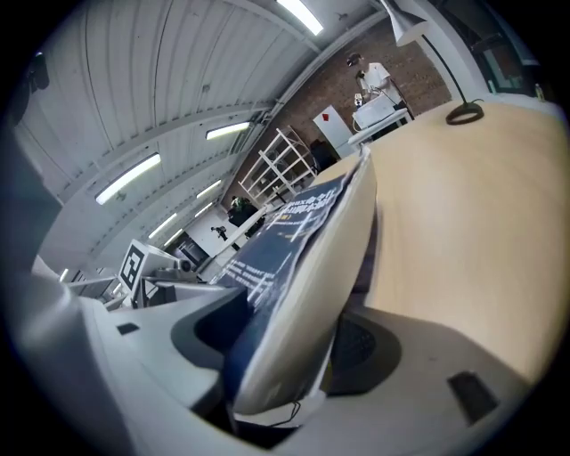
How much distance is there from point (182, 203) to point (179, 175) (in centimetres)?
188.5

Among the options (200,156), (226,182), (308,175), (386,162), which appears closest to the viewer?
(386,162)

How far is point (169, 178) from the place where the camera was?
9.149 feet

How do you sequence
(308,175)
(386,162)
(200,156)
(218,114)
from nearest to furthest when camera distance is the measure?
(386,162)
(218,114)
(200,156)
(308,175)

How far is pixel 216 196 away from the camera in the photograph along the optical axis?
5568 millimetres

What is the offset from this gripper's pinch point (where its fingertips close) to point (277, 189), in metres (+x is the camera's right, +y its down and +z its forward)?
(-0.160, -1.266, 4.081)

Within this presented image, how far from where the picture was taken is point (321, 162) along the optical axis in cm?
329.4

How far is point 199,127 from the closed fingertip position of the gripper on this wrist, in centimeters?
342.9

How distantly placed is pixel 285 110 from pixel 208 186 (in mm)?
3940

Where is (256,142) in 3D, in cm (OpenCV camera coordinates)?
(-96.2, -308.8, 433.9)

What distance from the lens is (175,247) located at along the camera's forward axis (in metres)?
5.193

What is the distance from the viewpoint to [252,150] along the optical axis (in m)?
4.690

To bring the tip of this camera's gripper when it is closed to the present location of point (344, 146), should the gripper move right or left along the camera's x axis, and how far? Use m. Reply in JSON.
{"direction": "right", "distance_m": 1.398}

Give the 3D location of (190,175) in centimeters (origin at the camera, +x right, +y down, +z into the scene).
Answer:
(-268.1, -149.0, 330.4)

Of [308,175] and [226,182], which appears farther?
[226,182]

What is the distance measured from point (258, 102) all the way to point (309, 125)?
1.491 meters

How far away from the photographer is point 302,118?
3.097 meters

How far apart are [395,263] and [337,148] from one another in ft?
11.098

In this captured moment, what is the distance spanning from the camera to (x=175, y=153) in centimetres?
225.7

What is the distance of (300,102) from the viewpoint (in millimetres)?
2795

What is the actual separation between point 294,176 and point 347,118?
2.438m

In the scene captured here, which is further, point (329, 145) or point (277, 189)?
point (277, 189)

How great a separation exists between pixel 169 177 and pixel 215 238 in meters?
3.495

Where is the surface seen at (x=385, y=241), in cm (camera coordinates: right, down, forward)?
(14.5, 2.1, 16.2)

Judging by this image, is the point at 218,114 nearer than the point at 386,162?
No

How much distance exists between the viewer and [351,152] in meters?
2.620
